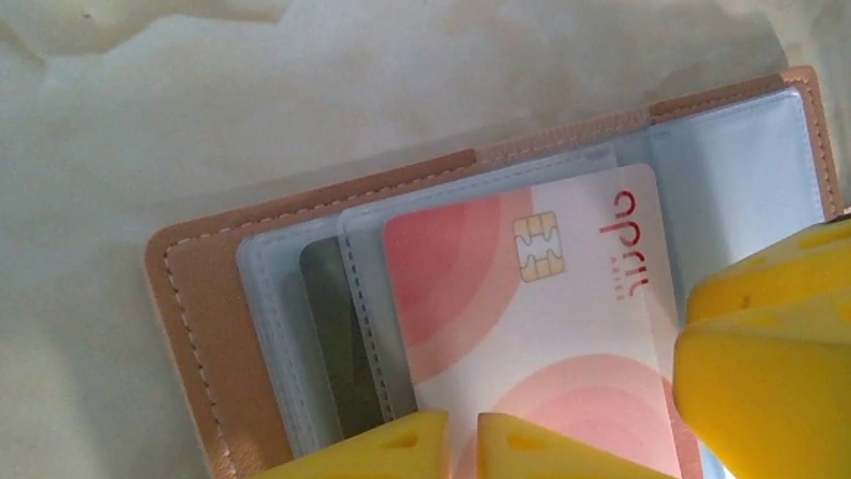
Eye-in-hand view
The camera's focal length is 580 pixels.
Prompt: In this image, would the card holder located at (191,314) be right or left of the dark card located at (334,328)?
Response: left

Prompt: robot gripper, reach the dark card located at (334,328): which vertical image direction?
Response: up

